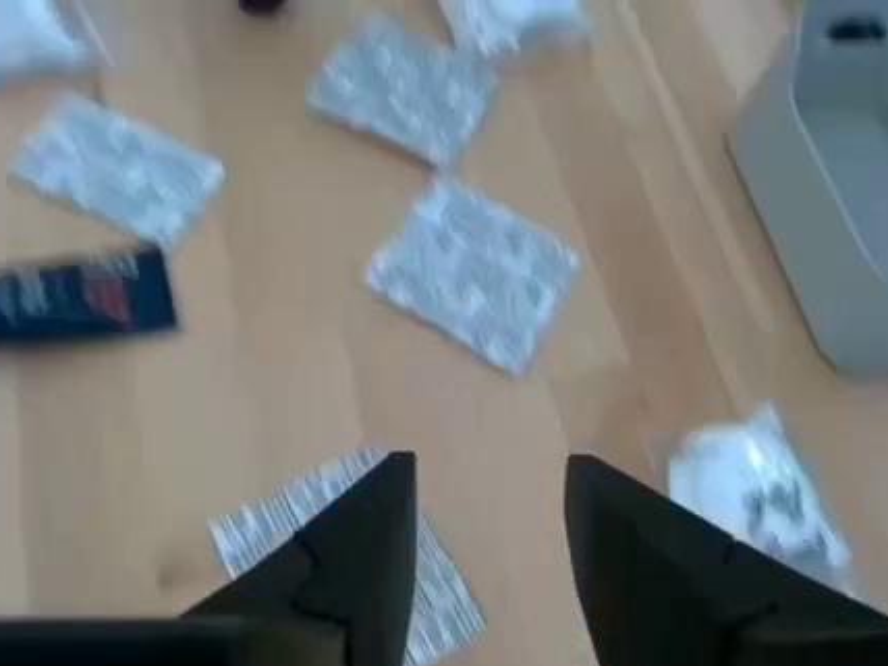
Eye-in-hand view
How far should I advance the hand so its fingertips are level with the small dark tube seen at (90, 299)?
Around 19.0 cm
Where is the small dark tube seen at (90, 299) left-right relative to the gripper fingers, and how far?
16.1 cm to the left
